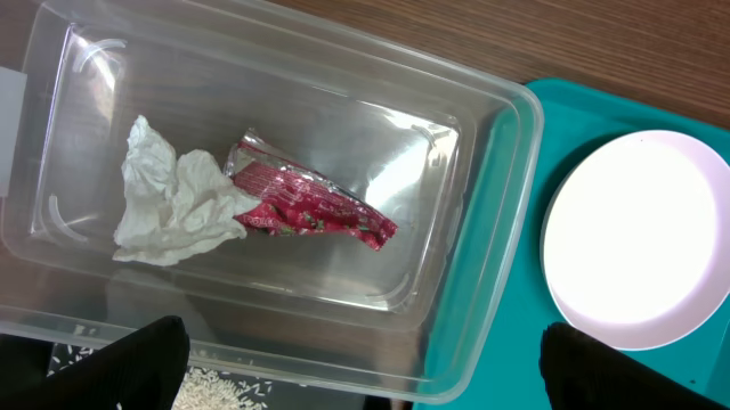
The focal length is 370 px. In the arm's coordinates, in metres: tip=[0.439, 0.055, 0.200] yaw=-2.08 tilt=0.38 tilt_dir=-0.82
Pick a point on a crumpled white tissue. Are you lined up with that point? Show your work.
Crumpled white tissue: at (172, 205)
Spot straight below the gripper: (334, 231)
Gap right in the picture ≈ -0.107 m
Gap up in the picture ≈ 0.018 m
Picture right, in the arm's axes = (cos(yaw), sin(yaw)) = (cos(-2.08), sin(-2.08)) = (-0.487, -0.873)
Picture up, in the arm's axes = (-sin(yaw), cos(yaw)) = (0.873, -0.487)
Move = gap right * picture right + gap up * picture up = -0.107 * (-0.487, -0.873) + 0.018 * (0.873, -0.487) = (0.068, 0.085) m
New position = tip + move = (0.439, 0.055) + (0.068, 0.085) = (0.507, 0.140) m
Length of the move = sqrt(0.068^2 + 0.085^2) = 0.109 m
Lined up (within 0.02 m)? 0.109 >= 0.02, so no
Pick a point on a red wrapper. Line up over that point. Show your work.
Red wrapper: at (314, 205)
Spot straight below the gripper: (334, 231)
Gap right in the picture ≈ -0.014 m
Gap up in the picture ≈ 0.019 m
Picture right, in the arm's axes = (cos(yaw), sin(yaw)) = (cos(-2.08), sin(-2.08)) = (-0.487, -0.873)
Picture up, in the arm's axes = (-sin(yaw), cos(yaw)) = (0.873, -0.487)
Move = gap right * picture right + gap up * picture up = -0.014 * (-0.487, -0.873) + 0.019 * (0.873, -0.487) = (0.023, 0.003) m
New position = tip + move = (0.439, 0.055) + (0.023, 0.003) = (0.462, 0.058) m
Length of the move = sqrt(0.023^2 + 0.003^2) = 0.023 m
Lined up already (within 0.02 m)? 0.023 >= 0.02, so no
